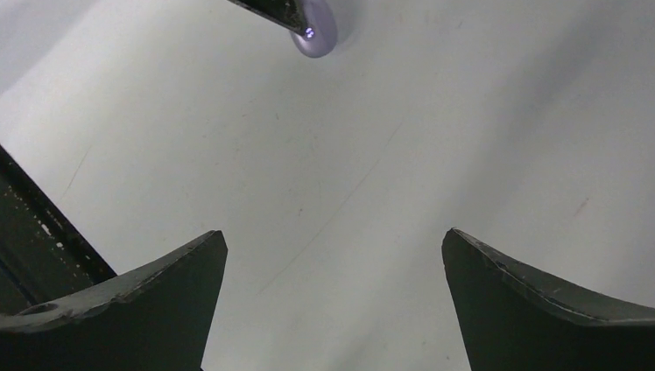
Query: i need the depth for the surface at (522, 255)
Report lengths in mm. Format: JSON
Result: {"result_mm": 376}
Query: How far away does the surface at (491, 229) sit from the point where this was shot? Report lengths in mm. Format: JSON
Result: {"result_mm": 383}
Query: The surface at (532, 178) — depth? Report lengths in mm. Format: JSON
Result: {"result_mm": 391}
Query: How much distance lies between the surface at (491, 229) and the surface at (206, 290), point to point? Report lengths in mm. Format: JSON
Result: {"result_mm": 332}
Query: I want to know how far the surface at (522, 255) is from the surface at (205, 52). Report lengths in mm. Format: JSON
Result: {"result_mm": 416}
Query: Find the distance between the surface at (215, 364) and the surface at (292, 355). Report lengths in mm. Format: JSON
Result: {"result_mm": 78}
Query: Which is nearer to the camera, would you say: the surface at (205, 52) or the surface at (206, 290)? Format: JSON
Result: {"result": "surface at (206, 290)"}
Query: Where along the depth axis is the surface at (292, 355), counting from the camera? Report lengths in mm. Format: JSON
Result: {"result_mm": 374}
